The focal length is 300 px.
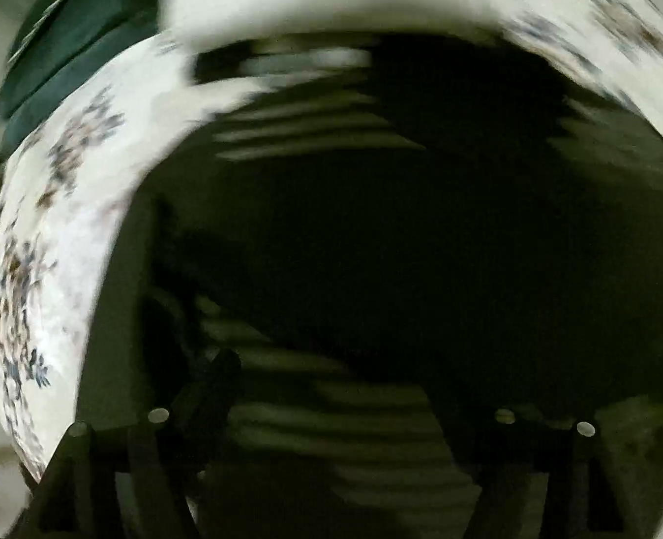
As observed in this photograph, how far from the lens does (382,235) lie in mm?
153

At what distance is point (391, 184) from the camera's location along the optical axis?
15.9 cm

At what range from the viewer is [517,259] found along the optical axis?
138 millimetres

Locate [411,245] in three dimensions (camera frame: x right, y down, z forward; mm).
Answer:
(40, -12, 149)

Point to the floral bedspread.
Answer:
[63, 236]

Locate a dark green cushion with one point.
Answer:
(77, 39)

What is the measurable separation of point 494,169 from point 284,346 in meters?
0.152

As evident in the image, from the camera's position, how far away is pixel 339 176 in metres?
0.165

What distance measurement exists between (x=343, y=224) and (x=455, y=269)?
62mm

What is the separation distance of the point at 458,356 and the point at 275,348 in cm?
9.0

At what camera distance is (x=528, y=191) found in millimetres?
145

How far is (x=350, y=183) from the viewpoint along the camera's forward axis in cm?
16.3

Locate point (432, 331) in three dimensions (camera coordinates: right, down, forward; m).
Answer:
(0.048, 0.030, 0.138)

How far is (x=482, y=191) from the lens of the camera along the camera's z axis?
0.149m

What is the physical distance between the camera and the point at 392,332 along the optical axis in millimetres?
141

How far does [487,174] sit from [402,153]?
0.051m
